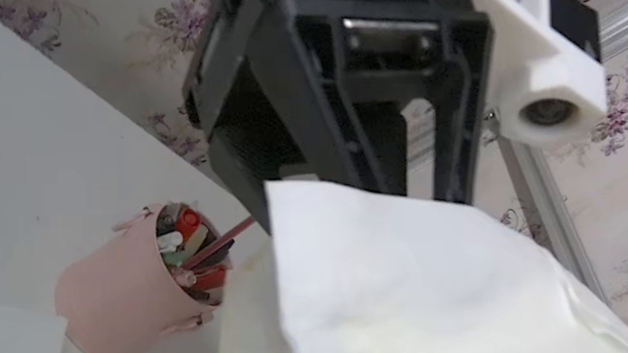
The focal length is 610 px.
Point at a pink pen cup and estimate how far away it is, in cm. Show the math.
Position in the image: (129, 287)
Edges: (122, 223), (194, 330)
Size in pixels = sqrt((194 - 122)**2 + (330 - 223)**2) = 129 px
True size ~ 10.1 cm
Distance = focal length * true size / size in pixels = 610 * 10.1 / 129 = 47.8 cm
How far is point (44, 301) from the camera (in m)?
0.51
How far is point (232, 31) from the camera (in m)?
0.18
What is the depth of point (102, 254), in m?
0.51
